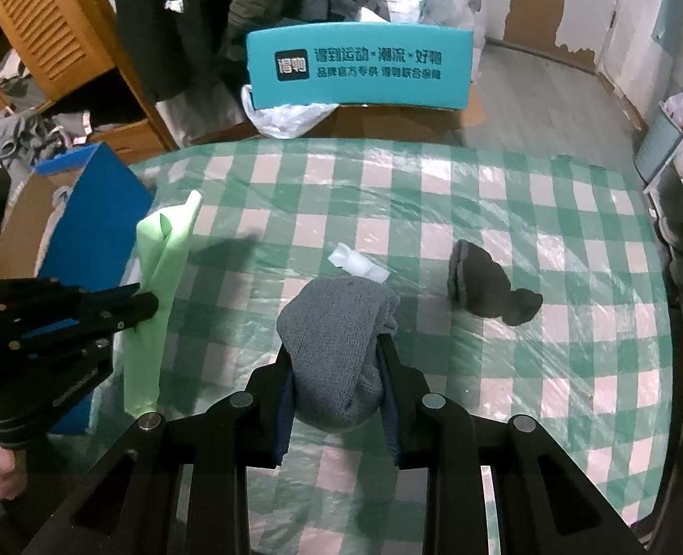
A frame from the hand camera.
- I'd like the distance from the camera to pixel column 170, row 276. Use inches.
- The camera is 7.5 in from pixel column 170, row 276.
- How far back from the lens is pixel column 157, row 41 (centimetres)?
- Roughly 36.7 cm.
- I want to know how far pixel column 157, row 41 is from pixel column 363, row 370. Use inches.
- Around 25.4 in, point to point.
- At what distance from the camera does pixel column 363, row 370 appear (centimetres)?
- It's 9.8 cm away.
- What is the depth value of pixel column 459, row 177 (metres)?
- About 0.283 m.
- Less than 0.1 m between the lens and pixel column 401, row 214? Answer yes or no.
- No
